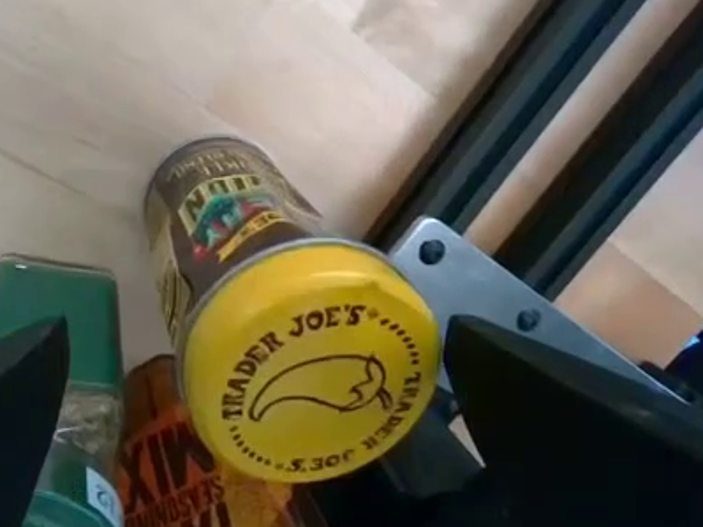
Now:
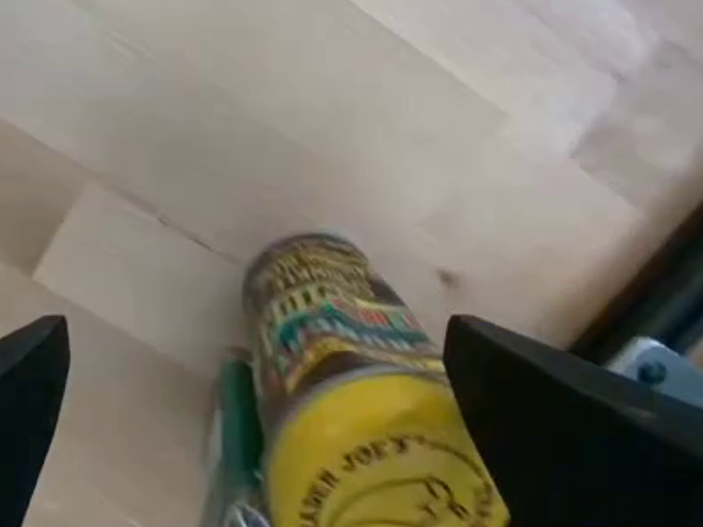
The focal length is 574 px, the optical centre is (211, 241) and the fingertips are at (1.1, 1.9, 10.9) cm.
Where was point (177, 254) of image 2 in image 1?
out of view
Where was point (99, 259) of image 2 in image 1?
out of view
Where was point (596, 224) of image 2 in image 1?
[386, 106]
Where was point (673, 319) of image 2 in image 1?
[452, 196]
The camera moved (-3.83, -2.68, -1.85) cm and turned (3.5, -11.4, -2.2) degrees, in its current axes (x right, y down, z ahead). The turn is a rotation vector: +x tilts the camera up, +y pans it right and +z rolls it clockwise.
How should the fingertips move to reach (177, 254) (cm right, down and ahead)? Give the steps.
In image 1: out of view, so can't triangulate
Depth ≈ 21.3 cm
Right of the camera = (x - centre x) · depth / focal length = (177 - 211) · 21.3 / 574 = -1.3 cm
Down from the camera = (y - centre y) · depth / focal length = (254 - 241) · 21.3 / 574 = 0.5 cm
Offset = (right, down, depth) - fingertips = (-1.3, 0.5, 21.3) - (1.1, 1.9, 10.9) = (-2.4, -1.4, 10.4) cm
Between the fingers? no
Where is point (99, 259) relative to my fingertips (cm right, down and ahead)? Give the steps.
In image 1: out of view, so can't triangulate
Depth ≈ 21.4 cm
Right of the camera = (x - centre x) · depth / focal length = (99 - 211) · 21.4 / 574 = -4.2 cm
Down from the camera = (y - centre y) · depth / focal length = (259 - 241) · 21.4 / 574 = 0.7 cm
Offset = (right, down, depth) - fingertips = (-4.2, 0.7, 21.4) - (1.1, 1.9, 10.9) = (-5.3, -1.2, 10.5) cm
Between the fingers? no
